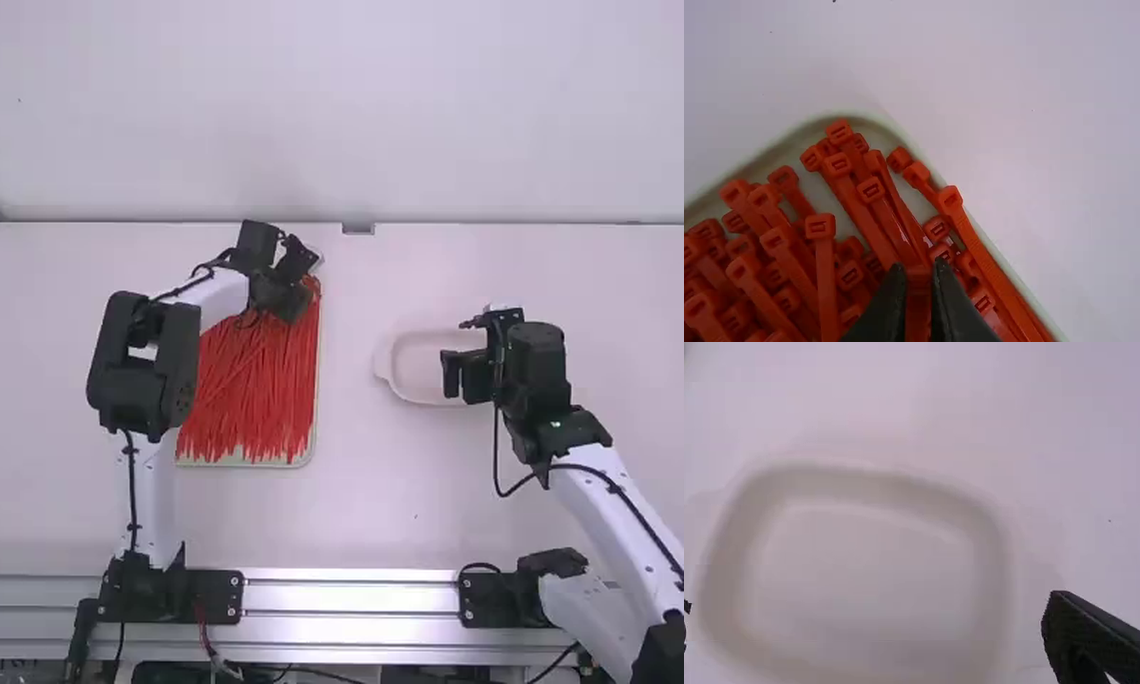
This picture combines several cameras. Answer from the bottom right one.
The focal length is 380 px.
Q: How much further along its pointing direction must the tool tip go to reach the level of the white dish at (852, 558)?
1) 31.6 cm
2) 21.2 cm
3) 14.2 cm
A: 3
